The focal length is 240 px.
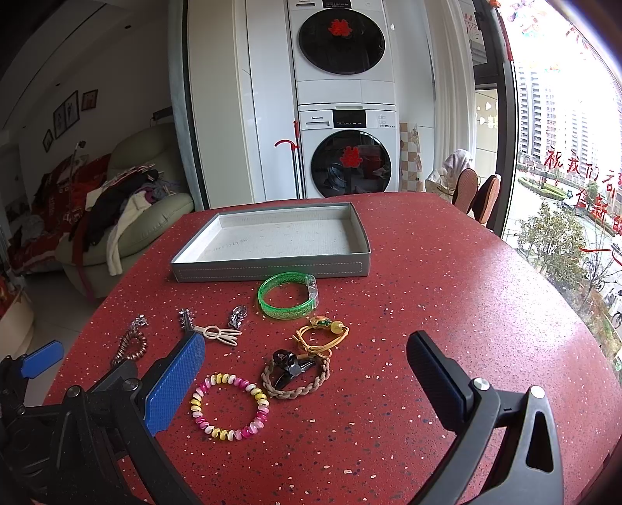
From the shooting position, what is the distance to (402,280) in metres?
0.300

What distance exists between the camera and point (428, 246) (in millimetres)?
370

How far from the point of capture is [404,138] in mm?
1265

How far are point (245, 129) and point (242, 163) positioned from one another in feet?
0.577

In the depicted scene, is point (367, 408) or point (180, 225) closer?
point (367, 408)

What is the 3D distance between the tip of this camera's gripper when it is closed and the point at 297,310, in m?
0.127

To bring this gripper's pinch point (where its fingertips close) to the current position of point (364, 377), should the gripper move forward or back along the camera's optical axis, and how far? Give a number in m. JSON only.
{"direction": "forward", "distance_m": 0.061}

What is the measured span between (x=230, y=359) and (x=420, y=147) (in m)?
1.696

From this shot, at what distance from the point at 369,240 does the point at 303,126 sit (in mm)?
1121

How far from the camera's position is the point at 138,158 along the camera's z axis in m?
1.282

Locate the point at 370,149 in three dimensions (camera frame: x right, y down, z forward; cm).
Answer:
(39.6, -68.9, 126.9)

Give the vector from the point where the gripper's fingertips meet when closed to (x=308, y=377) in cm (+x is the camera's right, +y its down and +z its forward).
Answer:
(0.3, 6.3, 6.7)

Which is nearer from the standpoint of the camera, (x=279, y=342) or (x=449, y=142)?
(x=279, y=342)

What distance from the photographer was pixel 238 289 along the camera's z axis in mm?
315

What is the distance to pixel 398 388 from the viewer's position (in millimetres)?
174

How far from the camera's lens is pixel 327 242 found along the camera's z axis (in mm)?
400

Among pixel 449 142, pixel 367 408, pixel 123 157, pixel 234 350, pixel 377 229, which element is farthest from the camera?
pixel 123 157

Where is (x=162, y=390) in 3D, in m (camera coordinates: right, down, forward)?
(-0.050, 0.044, 0.065)

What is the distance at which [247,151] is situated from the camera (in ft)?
3.537

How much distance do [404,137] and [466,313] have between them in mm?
1414

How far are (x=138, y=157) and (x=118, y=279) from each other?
92.5 centimetres

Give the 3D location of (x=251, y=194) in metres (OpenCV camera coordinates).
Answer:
(-0.274, -0.366, 1.184)

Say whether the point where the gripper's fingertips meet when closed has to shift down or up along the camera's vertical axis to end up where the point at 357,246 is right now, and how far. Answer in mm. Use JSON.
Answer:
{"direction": "up", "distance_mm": 67}

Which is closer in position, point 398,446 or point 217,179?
point 398,446

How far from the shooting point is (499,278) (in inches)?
10.66

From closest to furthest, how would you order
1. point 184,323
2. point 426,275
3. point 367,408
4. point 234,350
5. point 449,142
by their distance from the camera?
point 367,408
point 234,350
point 184,323
point 426,275
point 449,142

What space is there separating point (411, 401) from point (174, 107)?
1443 mm
